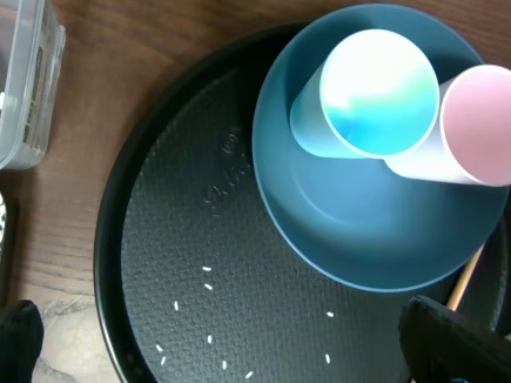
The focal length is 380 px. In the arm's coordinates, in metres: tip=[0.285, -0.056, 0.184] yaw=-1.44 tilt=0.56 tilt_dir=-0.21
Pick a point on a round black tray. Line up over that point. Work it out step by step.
Round black tray: pixel (185, 222)
Spot straight below the gripper: (169, 246)
Error right in the picture ≈ 0.011 m
Error up in the picture ≈ 0.018 m
Picture right, in the arm's axes = (cos(yaw), sin(yaw)) = (cos(-1.44), sin(-1.44)) = (0.130, -0.991)
Picture up, in the arm's axes = (-sin(yaw), cos(yaw)) = (0.991, 0.130)
Move = error right × picture right + error up × picture up = 0.011 × (0.130, -0.991) + 0.018 × (0.991, 0.130) = (0.019, -0.009) m
Goal = tip + move = (0.285, -0.056) + (0.019, -0.009) = (0.304, -0.065) m
Distance to move = √(0.019² + (-0.009)²) = 0.021 m
Lined up before moving (within 0.02 m)? 0.021 ≥ 0.02, so no
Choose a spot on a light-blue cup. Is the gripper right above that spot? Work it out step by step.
Light-blue cup: pixel (364, 111)
Spot straight below the gripper: (169, 246)
Error right in the picture ≈ 0.130 m
Error up in the picture ≈ 0.096 m
Picture right, in the arm's axes = (cos(yaw), sin(yaw)) = (cos(-1.44), sin(-1.44)) = (0.130, -0.991)
Picture up, in the arm's axes = (-sin(yaw), cos(yaw)) = (0.991, 0.130)
Move = error right × picture right + error up × picture up = 0.130 × (0.130, -0.991) + 0.096 × (0.991, 0.130) = (0.112, -0.116) m
Goal = tip + move = (0.285, -0.056) + (0.112, -0.116) = (0.397, -0.172) m
Distance to move = √(0.112² + (-0.116)²) = 0.161 m
Lined up (within 0.02 m)? 0.161 ≥ 0.02, so no
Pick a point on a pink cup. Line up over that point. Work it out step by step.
Pink cup: pixel (479, 149)
Spot straight below the gripper: (169, 246)
Error right in the picture ≈ 0.184 m
Error up in the picture ≈ 0.065 m
Picture right, in the arm's axes = (cos(yaw), sin(yaw)) = (cos(-1.44), sin(-1.44)) = (0.130, -0.991)
Picture up, in the arm's axes = (-sin(yaw), cos(yaw)) = (0.991, 0.130)
Move = error right × picture right + error up × picture up = 0.184 × (0.130, -0.991) + 0.065 × (0.991, 0.130) = (0.088, -0.174) m
Goal = tip + move = (0.285, -0.056) + (0.088, -0.174) = (0.373, -0.230) m
Distance to move = √(0.088² + (-0.174)²) = 0.195 m
Lined up before moving (within 0.02 m)? 0.195 ≥ 0.02, so no
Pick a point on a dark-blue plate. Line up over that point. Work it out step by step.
Dark-blue plate: pixel (385, 230)
Spot straight below the gripper: (169, 246)
Error right in the picture ≈ 0.170 m
Error up in the picture ≈ 0.011 m
Picture right, in the arm's axes = (cos(yaw), sin(yaw)) = (cos(-1.44), sin(-1.44)) = (0.130, -0.991)
Picture up, in the arm's axes = (-sin(yaw), cos(yaw)) = (0.991, 0.130)
Move = error right × picture right + error up × picture up = 0.170 × (0.130, -0.991) + 0.011 × (0.991, 0.130) = (0.033, -0.167) m
Goal = tip + move = (0.285, -0.056) + (0.033, -0.167) = (0.318, -0.223) m
Distance to move = √(0.033² + (-0.167)²) = 0.170 m
Lined up before moving (within 0.02 m)? 0.170 ≥ 0.02, so no
